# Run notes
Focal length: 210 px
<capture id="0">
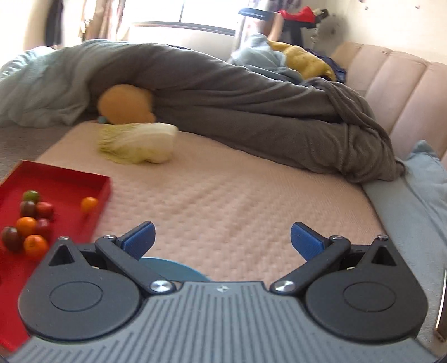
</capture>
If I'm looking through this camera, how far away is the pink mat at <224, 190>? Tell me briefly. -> 41 cm, roughly.
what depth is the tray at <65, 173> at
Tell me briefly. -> Approximately 32 cm.
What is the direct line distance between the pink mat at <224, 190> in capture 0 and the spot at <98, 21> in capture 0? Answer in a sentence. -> My estimate is 237 cm.
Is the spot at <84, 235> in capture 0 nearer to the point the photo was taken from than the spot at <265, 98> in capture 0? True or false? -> true
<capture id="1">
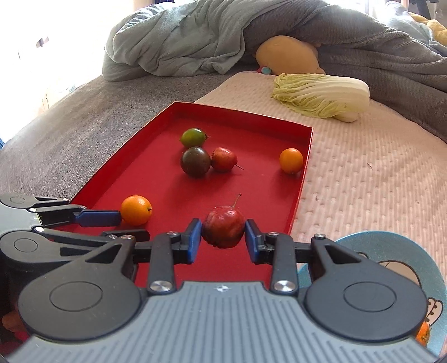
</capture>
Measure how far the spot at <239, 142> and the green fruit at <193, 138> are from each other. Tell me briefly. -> 7 cm or so.
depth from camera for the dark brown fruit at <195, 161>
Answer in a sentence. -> That's 25 cm.
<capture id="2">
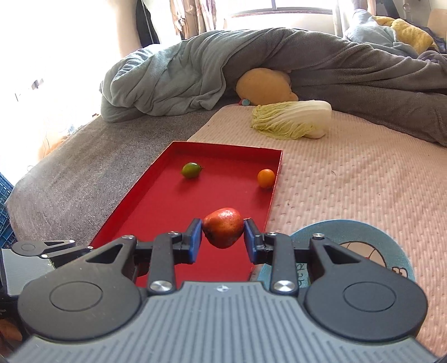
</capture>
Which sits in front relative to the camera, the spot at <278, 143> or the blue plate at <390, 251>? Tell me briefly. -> Should be the blue plate at <390, 251>.
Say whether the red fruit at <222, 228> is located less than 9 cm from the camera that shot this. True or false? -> false
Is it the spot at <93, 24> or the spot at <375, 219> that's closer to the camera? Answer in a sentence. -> Pretty sure it's the spot at <375, 219>.
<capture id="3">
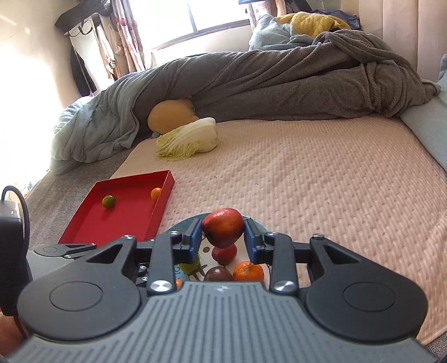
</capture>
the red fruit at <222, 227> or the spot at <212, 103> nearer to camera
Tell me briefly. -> The red fruit at <222, 227>, by the look of it.
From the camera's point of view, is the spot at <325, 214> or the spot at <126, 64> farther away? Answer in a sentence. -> I'd go with the spot at <126, 64>.
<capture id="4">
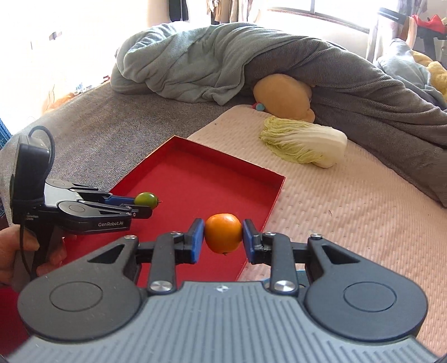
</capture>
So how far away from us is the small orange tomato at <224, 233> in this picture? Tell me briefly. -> Depth: 13 cm.
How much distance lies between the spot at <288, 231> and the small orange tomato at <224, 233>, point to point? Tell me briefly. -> Roughly 21 cm.
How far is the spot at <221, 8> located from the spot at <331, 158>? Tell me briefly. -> Close to 221 cm.
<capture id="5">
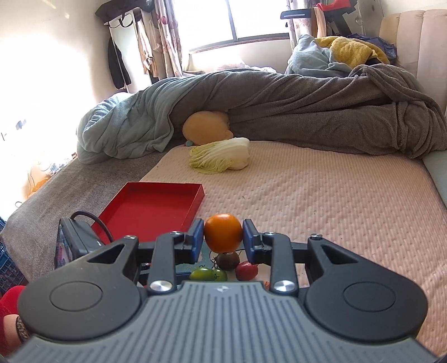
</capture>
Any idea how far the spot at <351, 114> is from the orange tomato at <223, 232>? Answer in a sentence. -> It's about 57 cm.
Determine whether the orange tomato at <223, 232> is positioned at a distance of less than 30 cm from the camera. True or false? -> true
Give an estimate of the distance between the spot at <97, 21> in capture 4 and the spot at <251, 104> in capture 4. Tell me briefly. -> Estimated: 175 cm.
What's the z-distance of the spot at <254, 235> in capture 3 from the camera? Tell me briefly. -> Maybe 11 cm.
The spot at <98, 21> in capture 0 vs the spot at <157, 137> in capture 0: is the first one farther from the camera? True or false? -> true
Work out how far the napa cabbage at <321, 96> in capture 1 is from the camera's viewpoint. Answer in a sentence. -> It's about 33 cm away.
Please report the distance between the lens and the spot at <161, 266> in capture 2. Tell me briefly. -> Around 7 cm.
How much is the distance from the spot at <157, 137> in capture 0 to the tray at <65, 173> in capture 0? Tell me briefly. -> Approximately 21 cm.
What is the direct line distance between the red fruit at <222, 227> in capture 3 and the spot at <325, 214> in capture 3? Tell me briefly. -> Somewhere around 23 cm.
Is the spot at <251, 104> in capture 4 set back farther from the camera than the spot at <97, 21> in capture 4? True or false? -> false
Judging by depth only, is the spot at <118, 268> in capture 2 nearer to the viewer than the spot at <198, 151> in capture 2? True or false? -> true
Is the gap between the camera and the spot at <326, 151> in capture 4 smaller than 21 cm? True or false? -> false
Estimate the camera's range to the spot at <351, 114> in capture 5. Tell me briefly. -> 51 cm or so.
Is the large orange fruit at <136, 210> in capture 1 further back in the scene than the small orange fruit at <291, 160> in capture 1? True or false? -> false
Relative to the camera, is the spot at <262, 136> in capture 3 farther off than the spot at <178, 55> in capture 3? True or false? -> false
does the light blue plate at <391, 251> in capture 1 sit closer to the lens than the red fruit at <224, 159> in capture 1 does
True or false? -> true
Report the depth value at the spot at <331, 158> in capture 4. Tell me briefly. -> Depth: 39 cm.
